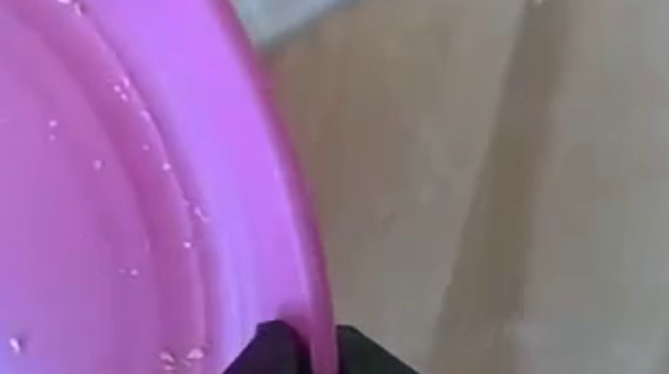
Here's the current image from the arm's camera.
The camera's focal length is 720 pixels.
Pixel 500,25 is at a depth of 0.14m.
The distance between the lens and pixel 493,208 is 0.14m.
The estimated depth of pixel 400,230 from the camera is 0.15m.
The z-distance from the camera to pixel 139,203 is 0.13m.
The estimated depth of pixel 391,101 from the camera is 0.14m.
